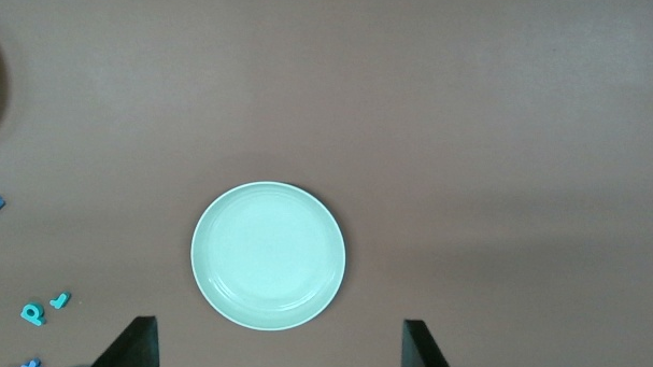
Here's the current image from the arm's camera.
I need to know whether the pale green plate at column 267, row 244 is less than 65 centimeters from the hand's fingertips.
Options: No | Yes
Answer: Yes
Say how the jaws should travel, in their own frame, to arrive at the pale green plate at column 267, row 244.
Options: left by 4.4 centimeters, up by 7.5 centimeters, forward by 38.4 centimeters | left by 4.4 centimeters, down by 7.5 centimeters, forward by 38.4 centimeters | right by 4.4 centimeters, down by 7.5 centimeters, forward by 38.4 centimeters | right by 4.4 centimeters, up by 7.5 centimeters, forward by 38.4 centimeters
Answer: left by 4.4 centimeters, down by 7.5 centimeters, forward by 38.4 centimeters
